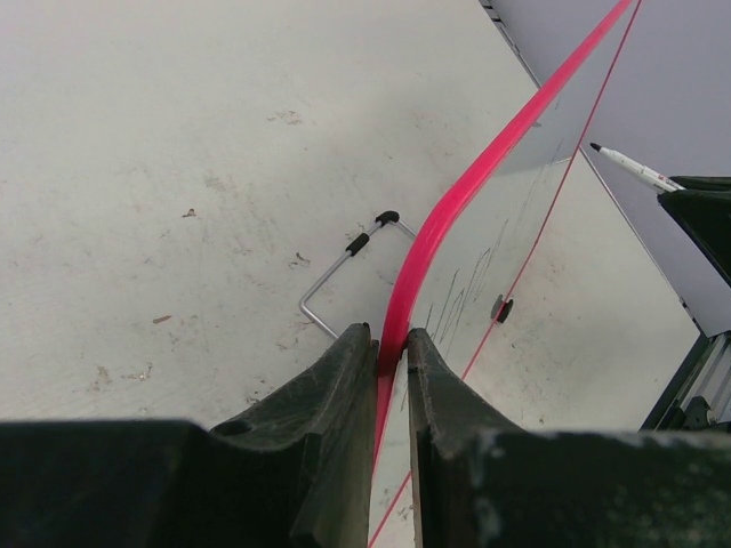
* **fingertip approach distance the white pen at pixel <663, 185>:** 6.5 inches
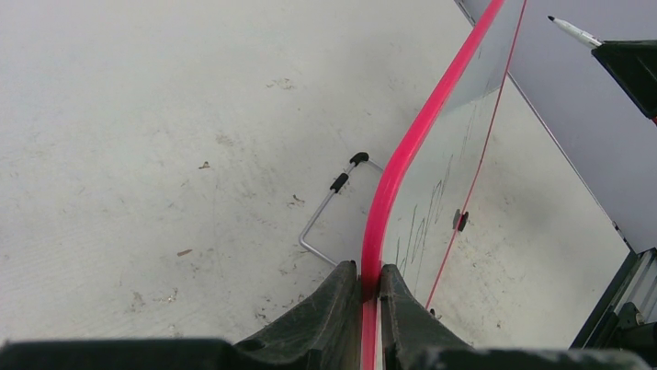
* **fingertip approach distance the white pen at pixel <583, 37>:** 12.1 inches
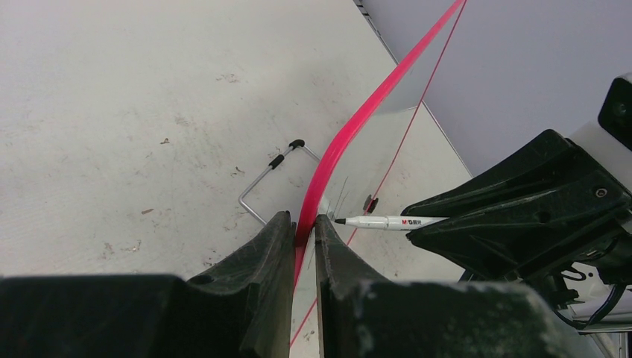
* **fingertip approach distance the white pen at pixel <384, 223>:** 1.4 inches
